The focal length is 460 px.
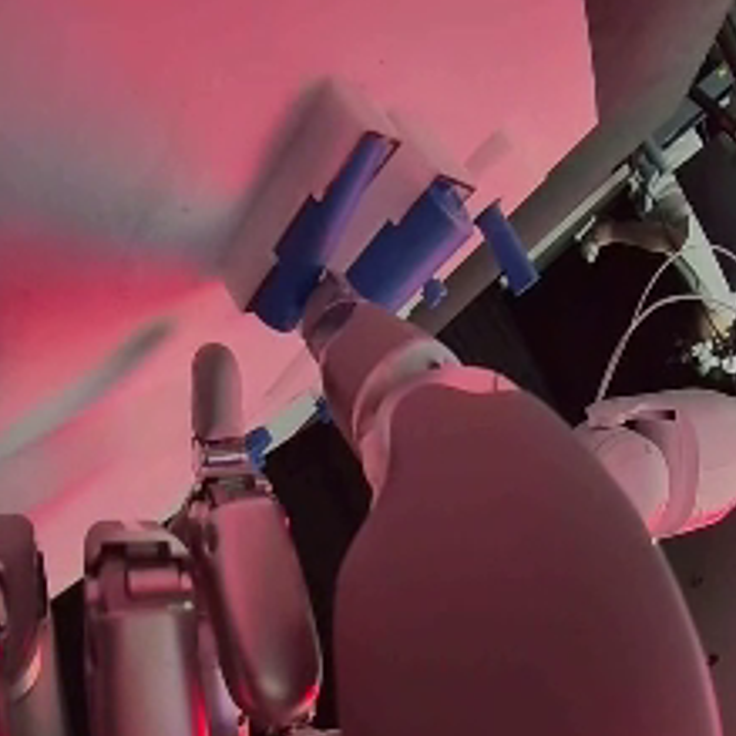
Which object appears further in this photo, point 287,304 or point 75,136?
point 287,304

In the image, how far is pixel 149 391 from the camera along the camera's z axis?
0.483ft

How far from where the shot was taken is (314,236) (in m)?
0.109

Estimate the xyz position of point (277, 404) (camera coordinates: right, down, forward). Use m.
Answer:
(-0.064, 0.020, 0.314)

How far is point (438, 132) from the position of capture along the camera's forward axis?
15.2cm

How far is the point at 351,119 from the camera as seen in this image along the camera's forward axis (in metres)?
0.095

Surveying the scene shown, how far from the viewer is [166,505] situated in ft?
0.978

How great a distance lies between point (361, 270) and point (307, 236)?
0.107 feet

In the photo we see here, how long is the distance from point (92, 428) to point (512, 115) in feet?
0.617

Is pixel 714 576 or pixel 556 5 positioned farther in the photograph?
pixel 714 576

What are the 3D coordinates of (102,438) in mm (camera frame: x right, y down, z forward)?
(-95, 18, 144)

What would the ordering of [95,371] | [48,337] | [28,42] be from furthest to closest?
[95,371] → [48,337] → [28,42]

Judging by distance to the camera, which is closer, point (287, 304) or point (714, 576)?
point (287, 304)

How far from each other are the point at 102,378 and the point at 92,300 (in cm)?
3.3

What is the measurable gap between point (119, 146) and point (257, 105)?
2.9cm

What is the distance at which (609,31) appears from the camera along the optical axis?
0.185 meters

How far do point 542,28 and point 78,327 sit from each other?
0.156 m

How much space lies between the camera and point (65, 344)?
0.304 feet

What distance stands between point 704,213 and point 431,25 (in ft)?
4.904

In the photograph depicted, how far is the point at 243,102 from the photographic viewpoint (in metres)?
0.083

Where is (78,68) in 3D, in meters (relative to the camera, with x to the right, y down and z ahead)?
(-0.039, -0.036, 0.052)

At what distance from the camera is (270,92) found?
3.38 inches

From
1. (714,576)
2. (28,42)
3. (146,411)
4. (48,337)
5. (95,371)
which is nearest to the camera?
(28,42)
